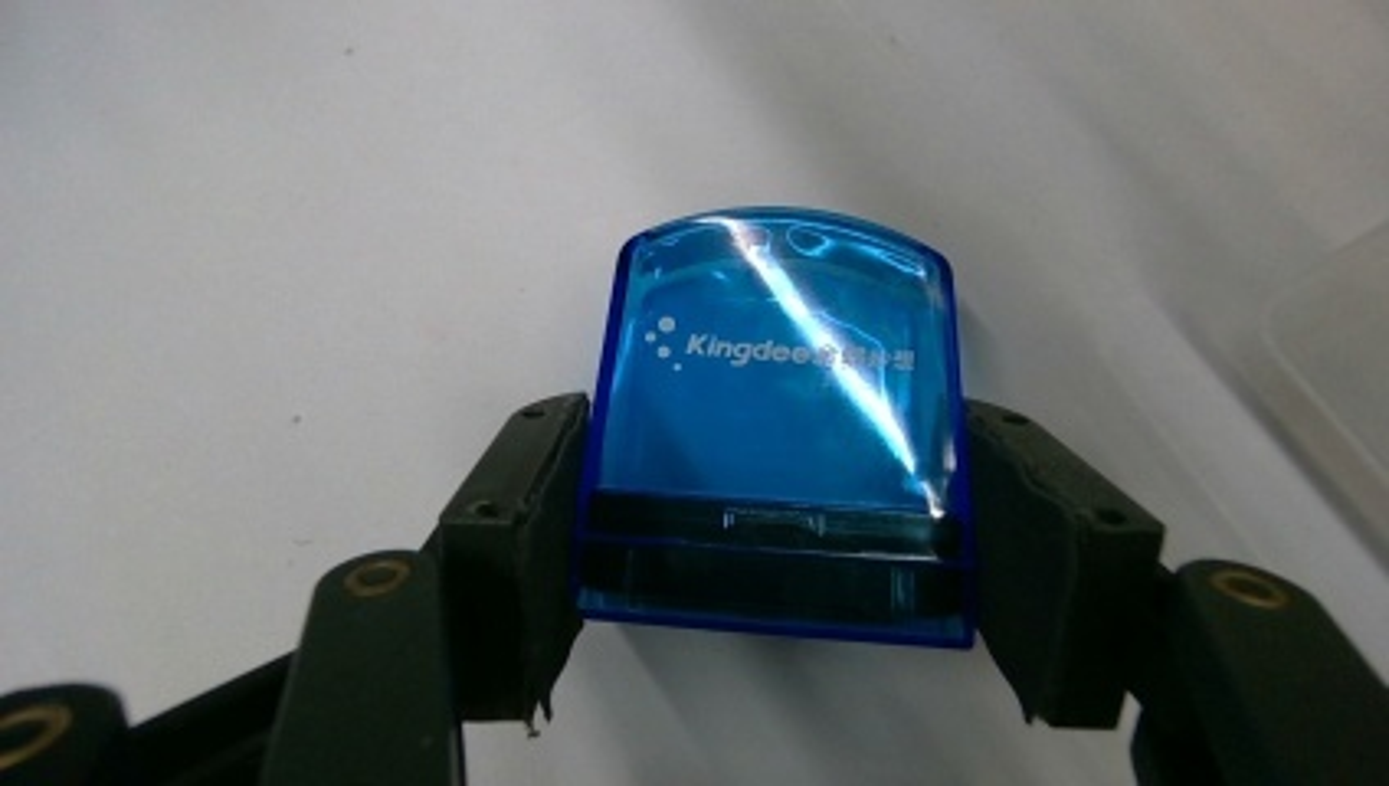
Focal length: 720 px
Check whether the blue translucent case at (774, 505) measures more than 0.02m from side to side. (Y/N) Y.
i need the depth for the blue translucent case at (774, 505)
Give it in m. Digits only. 0.078
